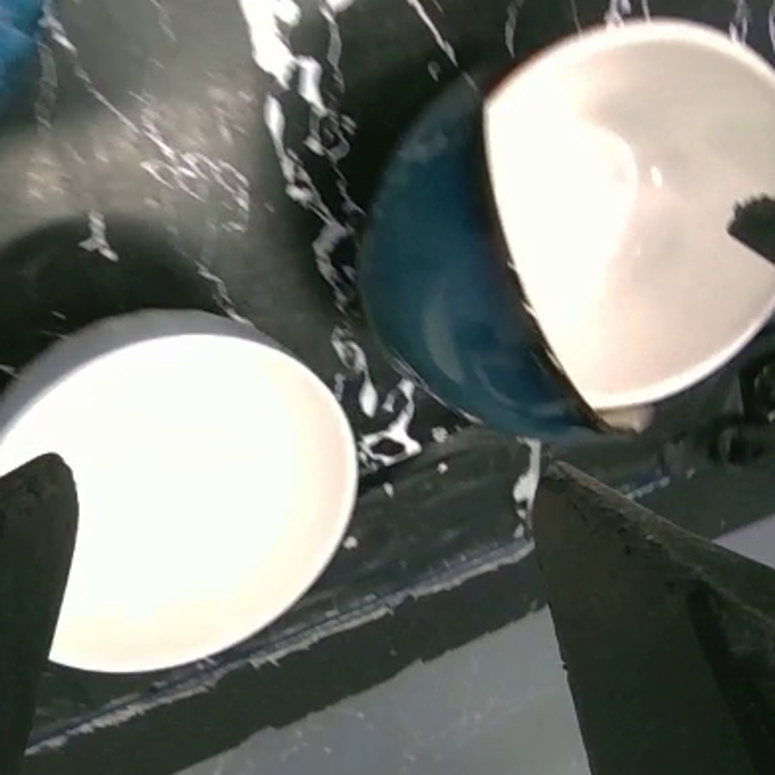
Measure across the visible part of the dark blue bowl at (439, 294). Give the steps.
Physical size ~ 9.2 cm
Opposite edges: (402, 135), (500, 430)
Size in the image = sqrt((500 - 402)**2 + (430 - 135)**2) = 311 px
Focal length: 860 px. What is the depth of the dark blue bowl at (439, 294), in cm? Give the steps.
Depth = focal length * physical size / size in the image = 860 * 9.2 / 311 = 25.4 cm
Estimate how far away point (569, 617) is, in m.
0.125
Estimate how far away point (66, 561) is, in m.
0.142
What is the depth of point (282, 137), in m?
0.284
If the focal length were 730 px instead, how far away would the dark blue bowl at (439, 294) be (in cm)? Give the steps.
Depth = focal length * physical size / size in the image = 730 * 9.2 / 311 = 21.6 cm
